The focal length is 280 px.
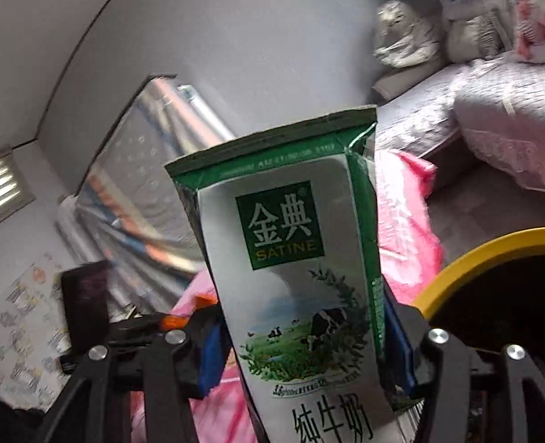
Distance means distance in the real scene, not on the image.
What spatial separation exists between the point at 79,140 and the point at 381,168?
10.400ft

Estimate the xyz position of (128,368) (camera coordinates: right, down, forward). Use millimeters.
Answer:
(-47, 46, 70)

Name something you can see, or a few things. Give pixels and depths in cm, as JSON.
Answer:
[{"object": "upright milk carton", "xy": [301, 290], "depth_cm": 8.7}]

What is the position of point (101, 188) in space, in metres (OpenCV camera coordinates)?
(-1.487, -0.265, 2.062)

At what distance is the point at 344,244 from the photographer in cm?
8.4

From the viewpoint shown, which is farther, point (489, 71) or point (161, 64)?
point (161, 64)

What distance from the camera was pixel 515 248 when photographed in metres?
0.194

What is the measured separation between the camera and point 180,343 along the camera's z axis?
0.076 meters

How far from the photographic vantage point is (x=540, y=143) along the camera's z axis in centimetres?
42.8

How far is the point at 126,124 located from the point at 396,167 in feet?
6.199

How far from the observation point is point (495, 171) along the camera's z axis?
95.3 cm

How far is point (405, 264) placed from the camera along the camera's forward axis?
38.5cm

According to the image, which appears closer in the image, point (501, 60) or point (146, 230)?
point (501, 60)

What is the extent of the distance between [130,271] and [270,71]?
2.183 meters

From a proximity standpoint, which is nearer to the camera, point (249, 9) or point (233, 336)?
point (233, 336)

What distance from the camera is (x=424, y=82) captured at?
1.377 metres

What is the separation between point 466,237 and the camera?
34.64 inches

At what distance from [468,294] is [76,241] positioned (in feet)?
10.606
